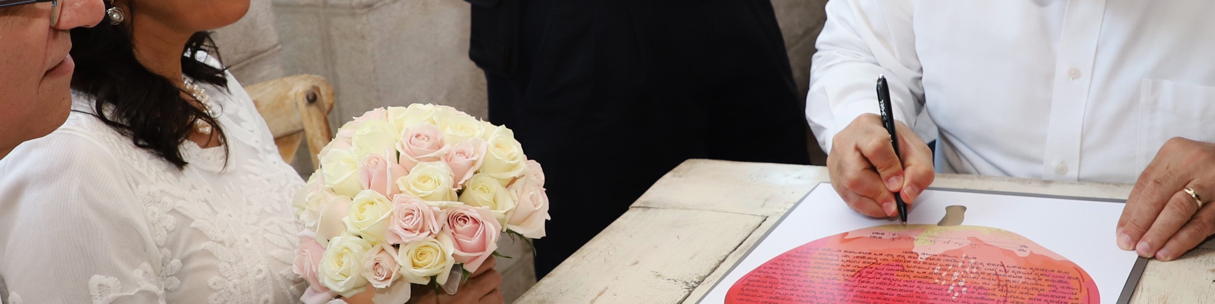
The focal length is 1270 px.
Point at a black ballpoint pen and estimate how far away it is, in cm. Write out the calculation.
Position in the image: (893, 137)
Edge pixels: (881, 76), (904, 225)
Span in the image = √((904 − 881)² + (225 − 76)²) = 151 px
Physical span ≈ 13.1 cm
Distance = focal length × physical span ÷ span in the image = 1270 × 13.1 ÷ 151 = 110.2 cm
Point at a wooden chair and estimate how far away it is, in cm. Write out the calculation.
Position in the image: (295, 112)
Edge pixels: (276, 79), (319, 166)
Span in the image = √((319 − 276)² + (166 − 79)²) = 97 px
Physical span ≈ 10.8 cm
Distance = focal length × physical span ÷ span in the image = 1270 × 10.8 ÷ 97 = 141.4 cm
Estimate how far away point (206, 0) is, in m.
1.143
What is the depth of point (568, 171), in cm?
167.6
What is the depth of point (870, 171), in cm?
108.9
